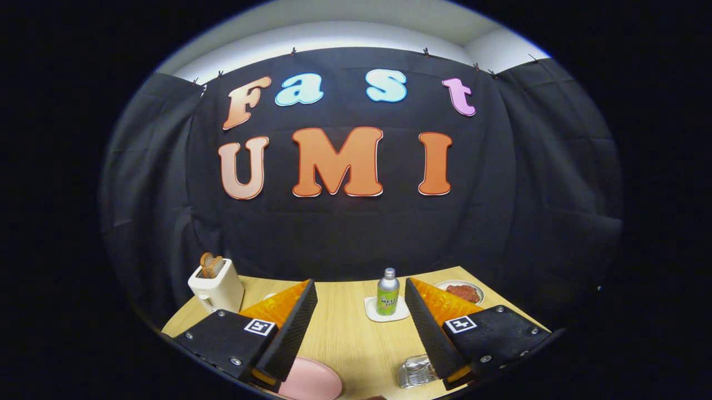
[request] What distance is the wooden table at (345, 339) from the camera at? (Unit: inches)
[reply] About 14.6 inches.
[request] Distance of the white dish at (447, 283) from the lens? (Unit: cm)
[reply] Roughly 57.9 centimeters from the viewpoint.
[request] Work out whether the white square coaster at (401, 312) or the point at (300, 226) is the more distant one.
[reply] The more distant is the point at (300, 226).
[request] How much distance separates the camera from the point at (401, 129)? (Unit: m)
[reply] It's roughly 0.691 meters from the lens.
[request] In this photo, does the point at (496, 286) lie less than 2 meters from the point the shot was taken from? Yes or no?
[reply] yes
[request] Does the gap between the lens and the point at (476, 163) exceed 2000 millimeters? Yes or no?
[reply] no
